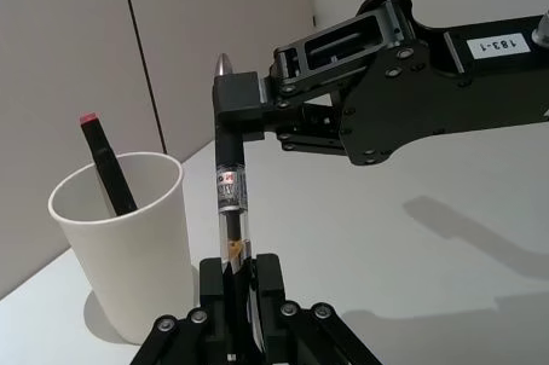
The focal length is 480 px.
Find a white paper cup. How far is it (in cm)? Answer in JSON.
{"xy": [132, 254], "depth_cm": 28.8}
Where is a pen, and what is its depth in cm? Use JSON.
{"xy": [103, 154], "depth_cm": 33.3}
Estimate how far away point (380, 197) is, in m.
0.452
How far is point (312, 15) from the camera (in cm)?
79.2
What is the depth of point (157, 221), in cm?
28.8
